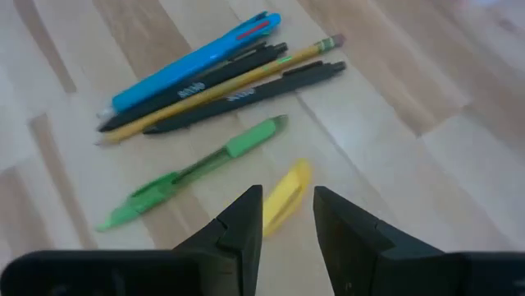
Query: Is it true or false that the yellow pen at (282, 197) lies on the side of the blue pen at (193, 61) opposite the left?
Result: true
Query: Treating the picture as a map oriented with south at the top, which is further south: the yellow pen at (282, 197) or the yellow pencil at (221, 86)?
Result: the yellow pencil
Query: After applying np.flipud to the image, which would appear higher, the blue pen at (193, 61) or the yellow pen at (282, 197)?
Result: the yellow pen
